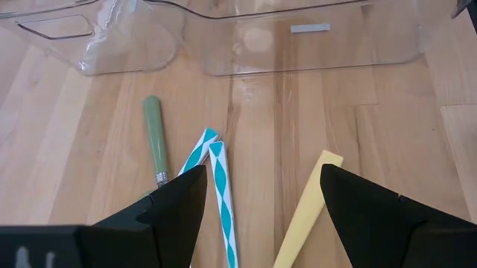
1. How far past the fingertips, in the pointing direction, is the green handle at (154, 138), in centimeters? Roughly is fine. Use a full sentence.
Along the tool axis, the green handle at (154, 138) sits beyond the tool tip by 14 centimeters.
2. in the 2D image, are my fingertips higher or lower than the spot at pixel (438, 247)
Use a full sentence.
The fingertips are higher in the 2D image.
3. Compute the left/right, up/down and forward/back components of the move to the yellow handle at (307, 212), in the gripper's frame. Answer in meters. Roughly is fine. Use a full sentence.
In the gripper frame, the offset from the fingertips to the yellow handle at (307, 212) is 0.04 meters to the right, 0.07 meters down and 0.07 meters forward.
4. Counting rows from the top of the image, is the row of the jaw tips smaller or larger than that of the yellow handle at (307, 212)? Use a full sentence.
The row number is smaller for the jaw tips.
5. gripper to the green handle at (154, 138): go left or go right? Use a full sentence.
To bring the tool in line with the green handle at (154, 138), nudge it left.
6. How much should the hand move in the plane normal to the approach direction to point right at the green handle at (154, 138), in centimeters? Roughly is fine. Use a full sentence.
Aligning the claw with the green handle at (154, 138) in the gripper frame takes 10 centimeters to the left and 3 centimeters down.
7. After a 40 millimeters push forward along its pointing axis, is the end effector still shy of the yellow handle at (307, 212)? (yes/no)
yes
